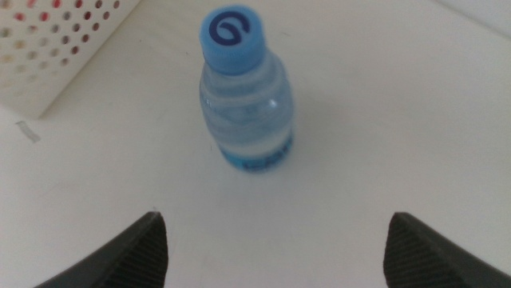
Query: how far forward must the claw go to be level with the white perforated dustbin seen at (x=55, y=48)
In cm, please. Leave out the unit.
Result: 23.2
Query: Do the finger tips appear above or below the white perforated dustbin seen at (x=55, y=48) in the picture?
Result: below
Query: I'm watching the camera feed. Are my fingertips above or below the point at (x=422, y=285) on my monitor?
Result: above
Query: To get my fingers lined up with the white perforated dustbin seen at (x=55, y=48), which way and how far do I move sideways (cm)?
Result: 18.6 left
